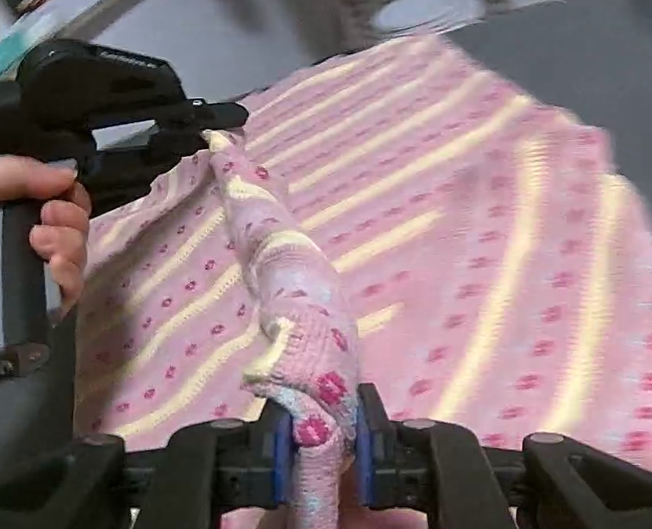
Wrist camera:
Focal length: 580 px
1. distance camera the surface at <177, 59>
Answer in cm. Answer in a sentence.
From where the picture was taken, the surface at <177, 59> is about 113.2 centimeters away.
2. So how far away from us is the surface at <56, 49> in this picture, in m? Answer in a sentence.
From where the picture was taken, the surface at <56, 49> is about 0.239 meters away.
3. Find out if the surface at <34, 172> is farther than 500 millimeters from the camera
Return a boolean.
False
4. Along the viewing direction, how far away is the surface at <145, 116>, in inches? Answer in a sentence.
The surface at <145, 116> has a depth from the camera of 11.3 inches.
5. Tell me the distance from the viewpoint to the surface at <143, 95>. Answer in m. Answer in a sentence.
The distance between the lens and the surface at <143, 95> is 0.278 meters.
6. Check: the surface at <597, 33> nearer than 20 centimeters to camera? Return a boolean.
False
